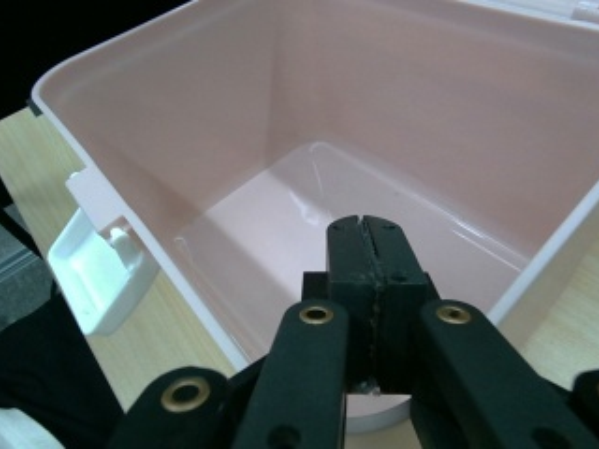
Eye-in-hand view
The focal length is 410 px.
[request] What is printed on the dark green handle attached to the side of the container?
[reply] The piece attached to the side of the container is white rather than dark green, and no printing is visible on it.
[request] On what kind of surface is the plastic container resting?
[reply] The plastic container is resting on a light wood-grained surface.
[request] Checking: how far is the spot at (266, 169) from the spot at (70, 100) (centimetres)? Leave out the unit.
[reply] 14.0
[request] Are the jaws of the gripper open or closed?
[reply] The jaws of the gripper are closed.
[request] Figure out whether the spot at (102, 268) or the spot at (489, 227) is nearer the camera.
[reply] spot at (102, 268)
[request] What distance is there between the spot at (564, 75) and the spot at (102, 268) (centimetres)? Leave out the unit.
[reply] 18.0
[request] Calculate the distance from the spot at (392, 281) to the spot at (489, 227). In centimetres, please. Leave out the unit.
[reply] 17.6
